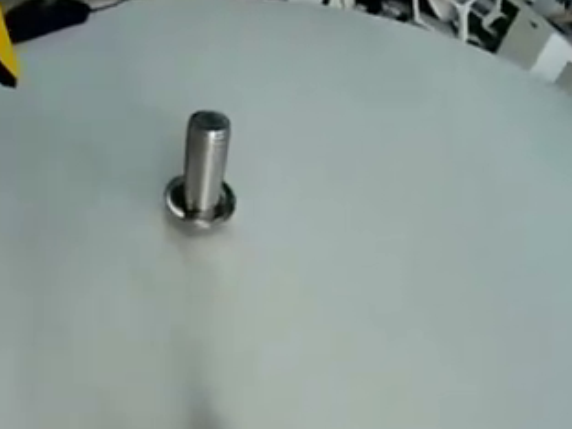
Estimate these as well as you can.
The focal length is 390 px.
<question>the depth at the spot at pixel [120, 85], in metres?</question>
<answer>That's 0.279m.</answer>
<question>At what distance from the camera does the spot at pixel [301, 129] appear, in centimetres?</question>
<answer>28.6cm.</answer>
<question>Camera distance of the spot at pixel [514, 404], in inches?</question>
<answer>It's roughly 7.5in from the lens.</answer>
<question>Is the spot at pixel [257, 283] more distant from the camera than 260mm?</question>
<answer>no</answer>
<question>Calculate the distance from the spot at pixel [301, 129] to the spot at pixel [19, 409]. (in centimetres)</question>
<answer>~25.2cm</answer>
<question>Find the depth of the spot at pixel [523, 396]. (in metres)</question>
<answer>0.197m from the camera.</answer>
